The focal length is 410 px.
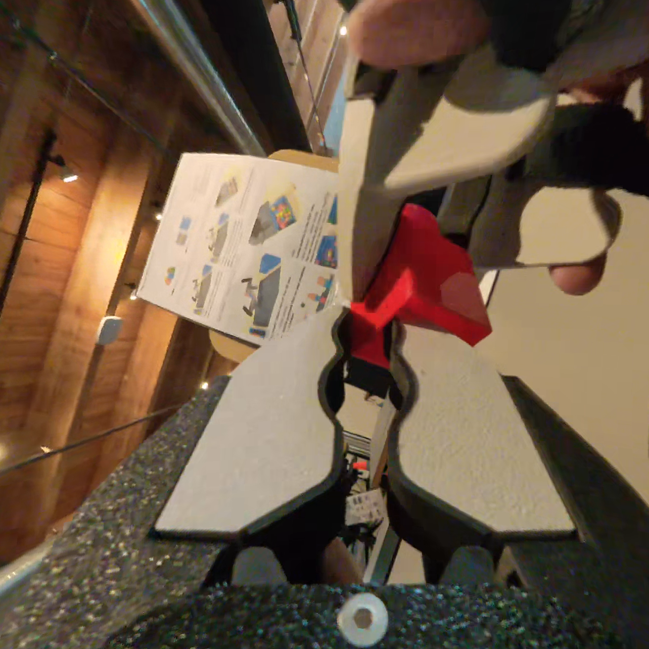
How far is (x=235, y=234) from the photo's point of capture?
0.68m

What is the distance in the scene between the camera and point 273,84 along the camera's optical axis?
13.117 feet

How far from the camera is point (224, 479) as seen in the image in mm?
73

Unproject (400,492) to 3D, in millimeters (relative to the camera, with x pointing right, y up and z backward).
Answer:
(13, -29, -68)

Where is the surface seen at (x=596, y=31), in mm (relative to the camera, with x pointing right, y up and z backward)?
(66, 70, -95)

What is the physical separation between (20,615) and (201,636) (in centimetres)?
2.7

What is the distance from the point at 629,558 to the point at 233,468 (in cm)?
6.5

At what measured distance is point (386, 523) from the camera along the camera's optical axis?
0.62 meters

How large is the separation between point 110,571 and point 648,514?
0.08m

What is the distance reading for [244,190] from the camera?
687 mm

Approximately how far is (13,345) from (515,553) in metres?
4.03

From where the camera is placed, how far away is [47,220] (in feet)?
10.79

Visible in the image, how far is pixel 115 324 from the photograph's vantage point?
3.67 meters

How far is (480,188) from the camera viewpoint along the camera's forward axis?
0.15 m

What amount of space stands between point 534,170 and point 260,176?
59.1 cm

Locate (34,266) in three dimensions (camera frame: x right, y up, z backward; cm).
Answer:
(-210.7, 41.3, -329.8)

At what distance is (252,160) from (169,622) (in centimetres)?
70.9

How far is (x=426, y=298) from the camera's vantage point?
0.11m
